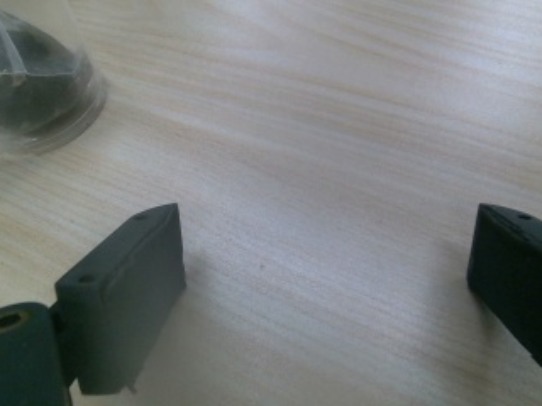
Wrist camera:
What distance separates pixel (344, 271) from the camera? Approx. 0.105 m
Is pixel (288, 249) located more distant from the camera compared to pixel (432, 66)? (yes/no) No
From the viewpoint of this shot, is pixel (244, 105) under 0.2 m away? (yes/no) Yes
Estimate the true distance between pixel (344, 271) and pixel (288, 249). Approx. 0.017 m
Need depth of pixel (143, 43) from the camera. Approx. 0.156 m
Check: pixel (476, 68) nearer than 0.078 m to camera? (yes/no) No
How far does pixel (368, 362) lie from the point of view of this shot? Approx. 0.093 m
